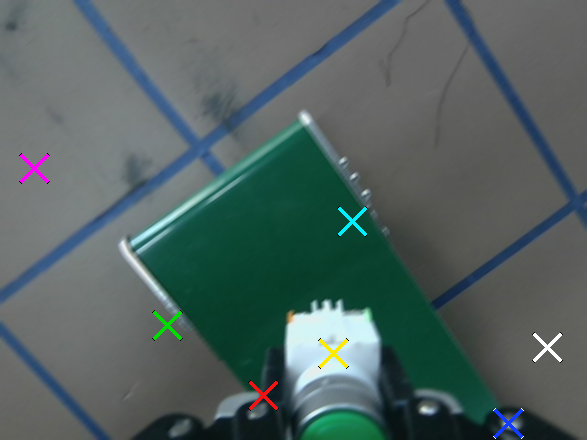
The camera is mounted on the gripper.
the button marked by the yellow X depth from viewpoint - 14.3 cm.
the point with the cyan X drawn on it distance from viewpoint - 30.2 cm.
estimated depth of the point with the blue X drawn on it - 10.4 cm.
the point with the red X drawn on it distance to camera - 12.2 cm.
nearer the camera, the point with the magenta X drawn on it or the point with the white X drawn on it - The point with the magenta X drawn on it.
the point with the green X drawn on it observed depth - 37.9 cm.
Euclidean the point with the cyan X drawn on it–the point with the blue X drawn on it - 20.4 cm.
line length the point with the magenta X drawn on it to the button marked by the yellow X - 32.2 cm.
